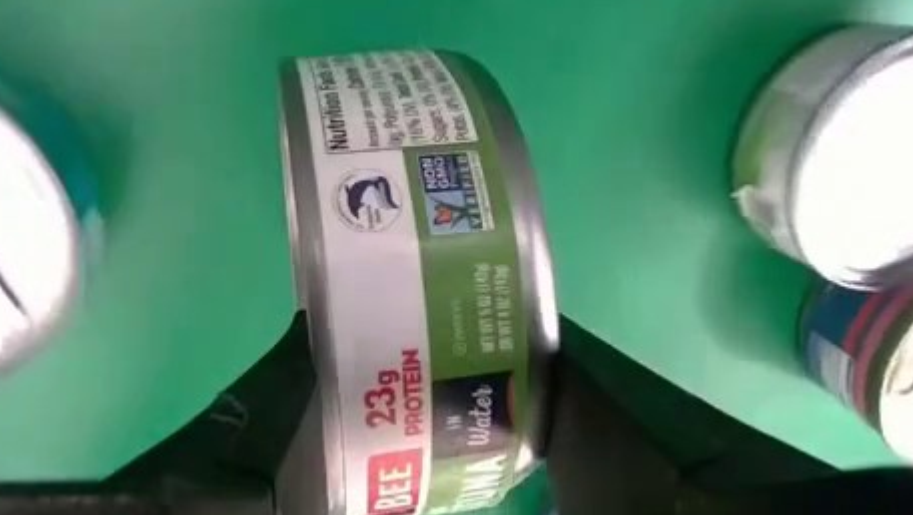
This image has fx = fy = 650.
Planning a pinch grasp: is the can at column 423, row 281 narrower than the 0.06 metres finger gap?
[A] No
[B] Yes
[B]
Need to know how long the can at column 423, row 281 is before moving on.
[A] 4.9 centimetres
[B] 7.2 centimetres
[B]
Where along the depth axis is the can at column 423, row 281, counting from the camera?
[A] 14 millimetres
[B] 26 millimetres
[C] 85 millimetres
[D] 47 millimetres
[C]
